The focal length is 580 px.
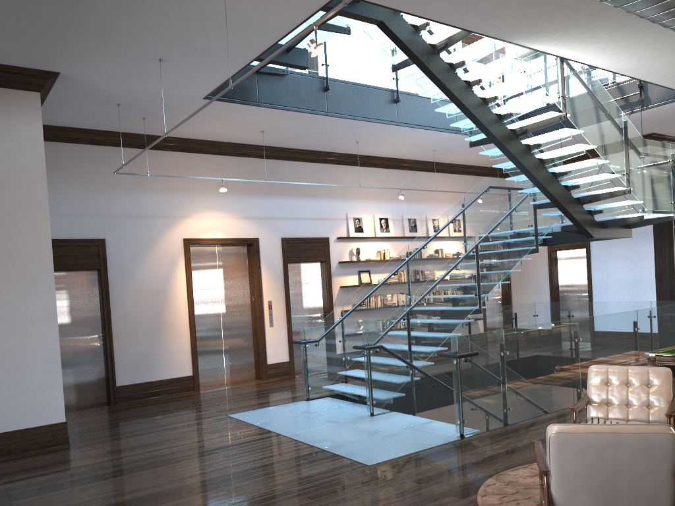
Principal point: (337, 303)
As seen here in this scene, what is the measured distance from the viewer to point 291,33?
24.6 feet

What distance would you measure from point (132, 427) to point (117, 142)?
4682 mm

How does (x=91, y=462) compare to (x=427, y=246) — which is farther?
(x=427, y=246)

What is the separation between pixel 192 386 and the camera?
33.6ft

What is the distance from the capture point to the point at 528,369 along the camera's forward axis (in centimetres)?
693

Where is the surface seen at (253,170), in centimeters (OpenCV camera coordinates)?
(-158, -249, 1099)

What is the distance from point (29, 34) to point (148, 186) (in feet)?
13.5

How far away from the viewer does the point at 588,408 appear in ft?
17.2

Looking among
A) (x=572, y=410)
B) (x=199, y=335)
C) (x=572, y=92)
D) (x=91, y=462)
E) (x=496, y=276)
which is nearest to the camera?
(x=572, y=410)

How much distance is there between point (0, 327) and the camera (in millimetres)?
6614

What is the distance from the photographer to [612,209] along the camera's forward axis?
883 cm

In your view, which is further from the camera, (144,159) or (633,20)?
(144,159)

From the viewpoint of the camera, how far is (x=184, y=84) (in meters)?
7.44

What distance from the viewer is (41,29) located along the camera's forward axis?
18.8ft

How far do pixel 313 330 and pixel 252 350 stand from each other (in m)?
2.71

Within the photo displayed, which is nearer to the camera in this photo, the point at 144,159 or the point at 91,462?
the point at 91,462

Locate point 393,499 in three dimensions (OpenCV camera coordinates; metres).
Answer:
(0.45, 1.56, 4.63)

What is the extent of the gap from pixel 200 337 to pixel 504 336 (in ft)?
19.5

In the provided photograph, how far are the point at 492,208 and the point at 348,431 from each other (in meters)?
6.21

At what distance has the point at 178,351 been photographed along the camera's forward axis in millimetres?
10124

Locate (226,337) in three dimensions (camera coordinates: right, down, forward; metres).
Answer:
(-2.08, 0.65, 10.94)

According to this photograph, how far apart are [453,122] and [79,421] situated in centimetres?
810

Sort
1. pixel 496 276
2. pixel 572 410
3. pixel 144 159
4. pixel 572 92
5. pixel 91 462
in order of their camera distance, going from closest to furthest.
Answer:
pixel 572 410 → pixel 91 462 → pixel 572 92 → pixel 496 276 → pixel 144 159
